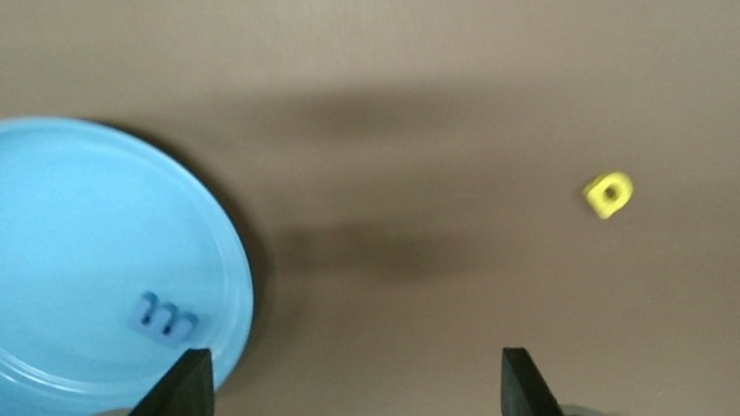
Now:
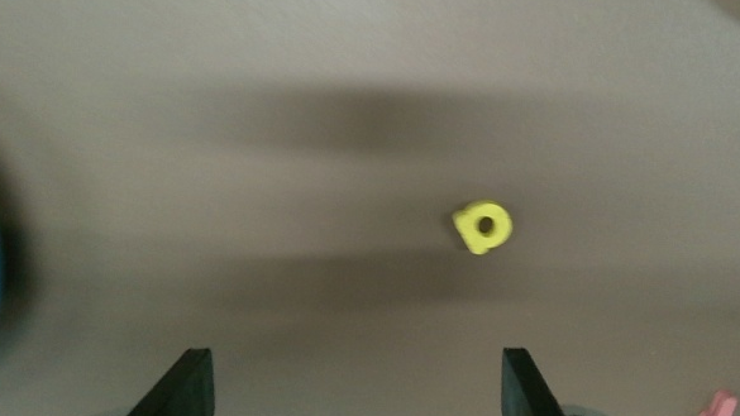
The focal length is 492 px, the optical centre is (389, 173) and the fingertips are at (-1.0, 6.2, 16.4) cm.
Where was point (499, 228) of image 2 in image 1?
[622, 192]
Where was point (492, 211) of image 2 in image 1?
[616, 180]
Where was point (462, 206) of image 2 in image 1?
[592, 179]
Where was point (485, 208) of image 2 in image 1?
[610, 177]
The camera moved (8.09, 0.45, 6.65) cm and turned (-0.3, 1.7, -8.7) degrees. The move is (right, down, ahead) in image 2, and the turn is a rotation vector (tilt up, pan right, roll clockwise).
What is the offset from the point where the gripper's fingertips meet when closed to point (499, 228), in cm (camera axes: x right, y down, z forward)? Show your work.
In image 1: (622, 192)
Lens distortion: small
Corrected for the turn = (622, 192) rotated by (0.3, -1.7, 8.7) degrees = (599, 223)
Parallax in x = 599 - 499 = 100 px
Pixels from centre = 599 - 389 = 210 px
Depth = (focal length × move right - pixels from centre × move ahead) / parallax = (492 × 8.09 - 210 × 6.65) / 100 = (3980.28 - 1396.5) / 100 = 2583.78 / 100 = 25.8 cm
Right of the camera = (x - centre x) × depth / focal length = (499 - 389) × 25.8 / 492 = 5.8 cm
Down from the camera = (y - centre y) × depth / focal length = (228 - 173) × 25.8 / 492 = 2.9 cm
Offset = (right, down, depth) - fingertips = (5.8, 2.9, 25.8) - (-1.0, 6.2, 16.4) = (6.8, -3.3, 9.4) cm
Between the fingers? no
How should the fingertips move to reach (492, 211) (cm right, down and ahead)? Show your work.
In image 1: (616, 180)
Lens distortion: small
Corrected for the turn = (616, 180) rotated by (0.3, -1.7, 8.7) degrees = (595, 210)
Parallax in x = 595 - 492 = 103 px
Pixels from centre = 595 - 389 = 206 px
Depth = (focal length × move right - pixels from centre × move ahead) / parallax = (492 × 8.09 - 206 × 6.65) / 103 = (3980.28 - 1369.9) / 103 = 2610.38 / 103 = 25.3 cm
Right of the camera = (x - centre x) × depth / focal length = (492 - 389) × 25.3 / 492 = 5.3 cm
Down from the camera = (y - centre y) × depth / focal length = (211 - 173) × 25.3 / 492 = 2.0 cm
Offset = (right, down, depth) - fingertips = (5.3, 2.0, 25.3) - (-1.0, 6.2, 16.4) = (6.3, -4.2, 8.9) cm
Between the fingers? no
